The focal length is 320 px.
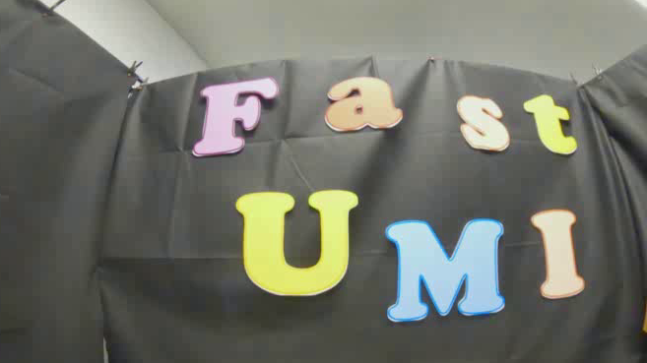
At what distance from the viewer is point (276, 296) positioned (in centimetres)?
79.2

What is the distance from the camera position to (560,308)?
2.160ft

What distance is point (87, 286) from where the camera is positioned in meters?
0.727

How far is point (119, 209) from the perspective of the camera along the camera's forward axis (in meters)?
0.898

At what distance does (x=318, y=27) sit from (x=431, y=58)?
4.545 ft

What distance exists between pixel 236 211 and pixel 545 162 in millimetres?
1018

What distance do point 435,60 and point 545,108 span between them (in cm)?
46.8

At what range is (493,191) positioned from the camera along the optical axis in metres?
0.860

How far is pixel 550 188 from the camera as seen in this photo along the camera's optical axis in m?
0.833

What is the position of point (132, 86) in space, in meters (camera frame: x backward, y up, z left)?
(-1.121, 0.514, 0.796)

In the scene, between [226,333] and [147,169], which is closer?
[226,333]

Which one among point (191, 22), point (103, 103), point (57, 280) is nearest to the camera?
point (57, 280)

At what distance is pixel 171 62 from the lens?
6.658ft

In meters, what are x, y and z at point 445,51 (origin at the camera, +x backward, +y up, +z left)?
(-2.131, 1.193, -0.924)

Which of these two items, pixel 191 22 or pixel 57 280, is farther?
pixel 191 22

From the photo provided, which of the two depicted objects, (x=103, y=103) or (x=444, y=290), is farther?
(x=103, y=103)

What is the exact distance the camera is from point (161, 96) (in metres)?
1.088

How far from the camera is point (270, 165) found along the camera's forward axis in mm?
957

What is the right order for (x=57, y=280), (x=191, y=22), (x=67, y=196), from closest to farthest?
(x=57, y=280)
(x=67, y=196)
(x=191, y=22)

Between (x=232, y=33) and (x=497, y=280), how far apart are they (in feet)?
8.346

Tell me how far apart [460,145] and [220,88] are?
33.81 inches

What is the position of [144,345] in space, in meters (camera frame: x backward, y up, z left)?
(-0.722, -0.542, 0.560)

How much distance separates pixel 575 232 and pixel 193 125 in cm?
132.6
